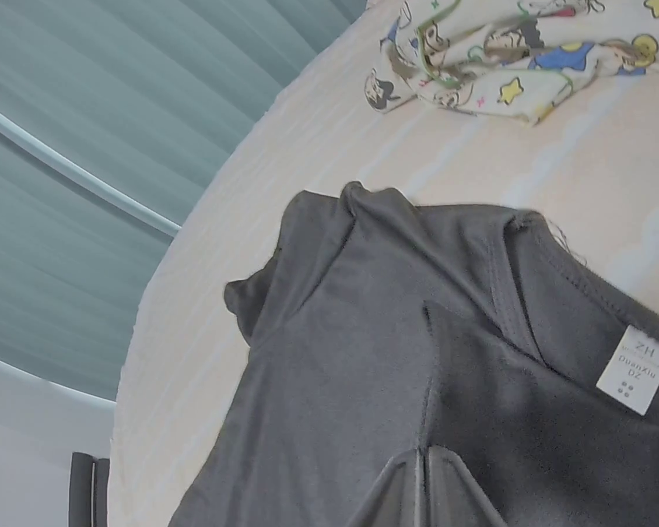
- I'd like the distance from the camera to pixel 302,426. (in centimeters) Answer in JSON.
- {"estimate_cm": 19}
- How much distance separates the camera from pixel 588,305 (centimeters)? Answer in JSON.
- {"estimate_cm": 9}
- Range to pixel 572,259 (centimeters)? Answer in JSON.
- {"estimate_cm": 11}
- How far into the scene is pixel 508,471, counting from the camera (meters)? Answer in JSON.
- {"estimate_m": 0.08}
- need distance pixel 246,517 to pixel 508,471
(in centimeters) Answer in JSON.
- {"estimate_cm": 21}
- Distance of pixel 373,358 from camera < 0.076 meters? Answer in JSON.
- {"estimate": false}
